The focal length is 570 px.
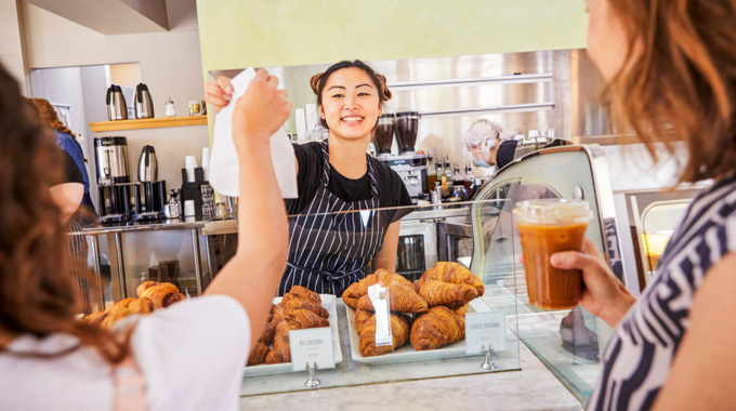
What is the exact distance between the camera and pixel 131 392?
19.4 inches

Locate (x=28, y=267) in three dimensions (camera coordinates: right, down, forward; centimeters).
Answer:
(-30, 5, 50)

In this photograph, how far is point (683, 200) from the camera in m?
1.48

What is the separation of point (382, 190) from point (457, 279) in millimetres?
1373

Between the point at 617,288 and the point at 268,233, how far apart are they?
59 centimetres

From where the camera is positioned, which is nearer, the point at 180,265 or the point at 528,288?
the point at 528,288

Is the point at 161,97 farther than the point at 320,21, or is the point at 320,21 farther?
the point at 161,97

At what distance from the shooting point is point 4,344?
18.8 inches

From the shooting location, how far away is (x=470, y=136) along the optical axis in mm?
4848

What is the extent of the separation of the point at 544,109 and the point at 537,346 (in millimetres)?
3731

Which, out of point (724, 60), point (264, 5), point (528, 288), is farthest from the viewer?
point (264, 5)

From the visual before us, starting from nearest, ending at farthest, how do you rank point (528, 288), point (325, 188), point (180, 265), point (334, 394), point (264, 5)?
point (528, 288) < point (334, 394) < point (325, 188) < point (264, 5) < point (180, 265)

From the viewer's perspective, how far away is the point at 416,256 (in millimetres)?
1362

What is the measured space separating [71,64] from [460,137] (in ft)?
13.2

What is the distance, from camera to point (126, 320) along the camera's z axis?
562 mm

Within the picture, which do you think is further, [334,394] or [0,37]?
[0,37]

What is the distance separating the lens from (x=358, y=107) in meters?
2.58

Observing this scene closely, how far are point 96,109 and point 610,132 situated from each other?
6495 mm

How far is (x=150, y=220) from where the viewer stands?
4.90 meters

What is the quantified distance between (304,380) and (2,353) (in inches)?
34.1

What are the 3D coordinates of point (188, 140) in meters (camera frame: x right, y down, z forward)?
(-1.76, -0.64, 5.58)

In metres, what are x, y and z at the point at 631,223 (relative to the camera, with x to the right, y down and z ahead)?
(0.70, 0.05, 1.50)

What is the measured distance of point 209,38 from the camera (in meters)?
4.25
